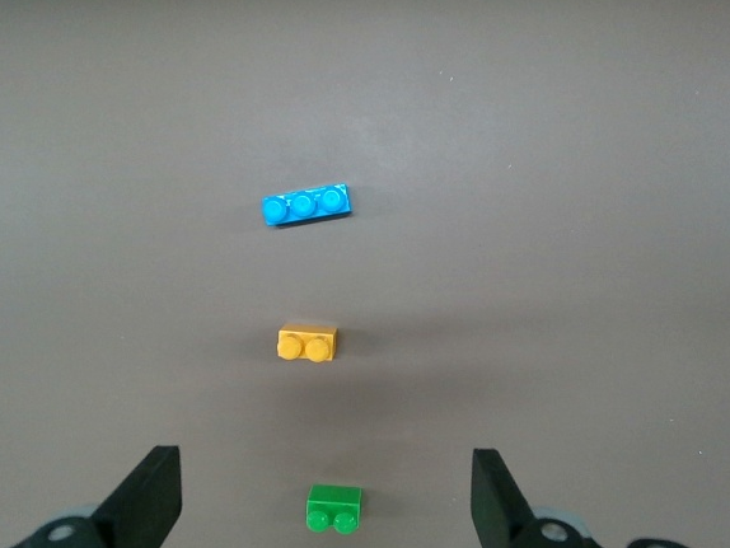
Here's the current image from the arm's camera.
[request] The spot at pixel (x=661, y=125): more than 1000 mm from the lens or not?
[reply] no
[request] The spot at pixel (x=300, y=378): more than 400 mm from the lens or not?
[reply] yes
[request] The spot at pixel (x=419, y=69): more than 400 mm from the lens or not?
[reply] yes
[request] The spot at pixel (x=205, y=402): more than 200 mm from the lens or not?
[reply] yes
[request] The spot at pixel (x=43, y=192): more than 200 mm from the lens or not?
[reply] yes
